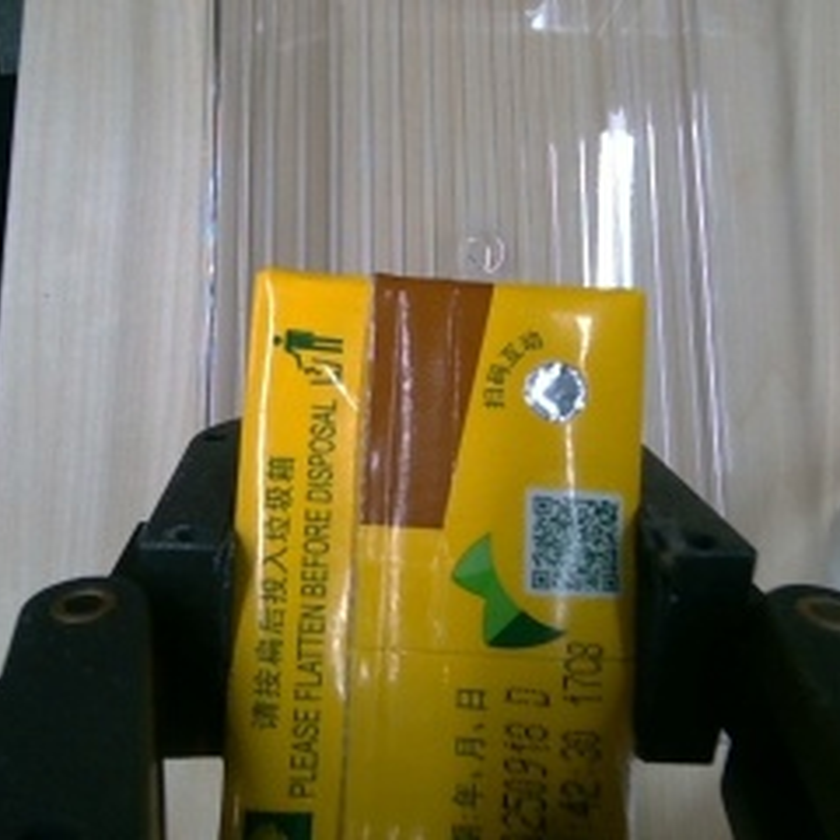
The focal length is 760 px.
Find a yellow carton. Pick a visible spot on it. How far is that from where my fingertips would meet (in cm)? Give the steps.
Where the fingertips would meet: pixel (395, 463), depth ≈ 11.2 cm
Yellow carton: pixel (442, 463), depth ≈ 7.6 cm
Forward = object depth − fingertip depth = 7.6 − 11.2 = -3.6 cm
Right of the fingertips ≈ 0.2 cm
Down from the fingertips ≈ -0.2 cm
Total distance = √(forward² + right² + down²) = √((-3.6)² + 0.2² + (-0.2)²) = 3.6 cm
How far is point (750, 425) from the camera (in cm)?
24.2
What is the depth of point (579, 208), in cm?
24.7
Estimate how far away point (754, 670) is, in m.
0.068
